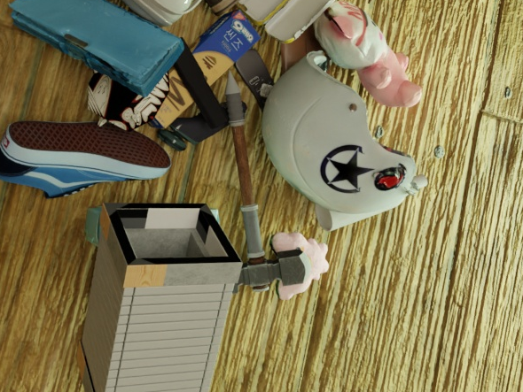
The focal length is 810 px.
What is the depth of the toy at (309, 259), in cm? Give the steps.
Edge pixels: (287, 232), (287, 300)
True size ≈ 10.3 cm
Size in the image = 300 - 232 = 68 px
Depth = focal length * true size / size in the image = 810 * 10.3 / 68 = 122.7 cm
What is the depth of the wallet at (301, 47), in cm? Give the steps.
Edge pixels: (282, 72), (322, 49)
True size ≈ 7.4 cm
Size in the image = sqrt((322 - 282)^2 + (72 - 49)^2) = 46 px
Depth = focal length * true size / size in the image = 810 * 7.4 / 46 = 130.3 cm
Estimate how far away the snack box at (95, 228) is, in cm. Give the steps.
Edge pixels: (84, 236), (218, 210)
True size ≈ 19.2 cm
Size in the image = sqrt((218 - 84)^2 + (236 - 210)^2) = 136 px
Depth = focal length * true size / size in the image = 810 * 19.2 / 136 = 114.4 cm
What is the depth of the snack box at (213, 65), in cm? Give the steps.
Edge pixels: (151, 123), (253, 25)
True size ≈ 20.6 cm
Size in the image = sqrt((253 - 151)^2 + (123 - 25)^2) = 141 px
Depth = focal length * true size / size in the image = 810 * 20.6 / 141 = 118.3 cm
